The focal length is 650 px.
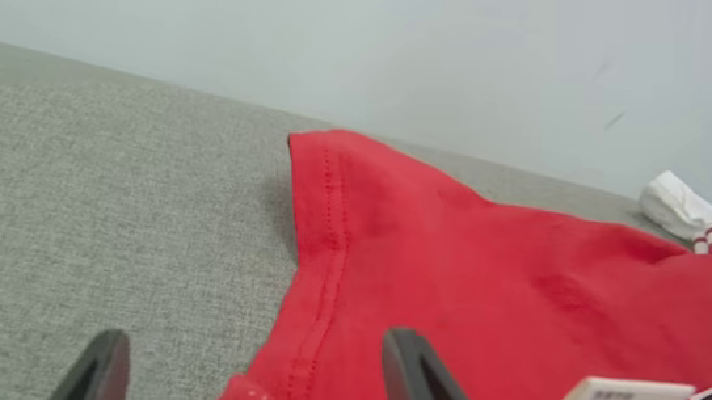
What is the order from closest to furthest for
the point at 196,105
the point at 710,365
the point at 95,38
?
the point at 710,365, the point at 196,105, the point at 95,38

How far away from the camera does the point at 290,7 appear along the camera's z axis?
18.35 inches

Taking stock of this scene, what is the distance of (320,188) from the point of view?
0.212 m

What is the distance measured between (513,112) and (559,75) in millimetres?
40

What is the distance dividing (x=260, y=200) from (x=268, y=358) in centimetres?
8.6

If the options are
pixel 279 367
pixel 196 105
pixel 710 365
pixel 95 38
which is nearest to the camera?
pixel 279 367

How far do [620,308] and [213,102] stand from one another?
0.672ft

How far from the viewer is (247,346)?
0.168 meters

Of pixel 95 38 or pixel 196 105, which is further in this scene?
pixel 95 38

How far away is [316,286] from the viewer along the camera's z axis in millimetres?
190

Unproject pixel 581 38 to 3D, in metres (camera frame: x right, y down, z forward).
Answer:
(0.157, -0.113, 0.505)

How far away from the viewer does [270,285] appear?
0.194 meters

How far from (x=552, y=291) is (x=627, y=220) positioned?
0.125m

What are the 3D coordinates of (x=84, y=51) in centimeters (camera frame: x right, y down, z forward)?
(-19.9, -11.0, 46.0)

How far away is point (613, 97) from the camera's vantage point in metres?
0.532

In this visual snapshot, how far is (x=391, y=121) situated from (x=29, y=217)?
362mm

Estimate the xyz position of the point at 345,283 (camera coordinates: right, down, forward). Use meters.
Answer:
(-0.004, 0.025, 0.192)

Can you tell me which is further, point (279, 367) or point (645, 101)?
point (645, 101)

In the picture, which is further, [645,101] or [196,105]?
[645,101]

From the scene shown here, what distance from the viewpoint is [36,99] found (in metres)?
0.258

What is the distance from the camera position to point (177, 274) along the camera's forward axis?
0.185 m

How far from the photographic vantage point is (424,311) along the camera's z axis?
0.195 meters

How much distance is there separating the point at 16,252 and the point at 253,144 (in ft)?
0.417
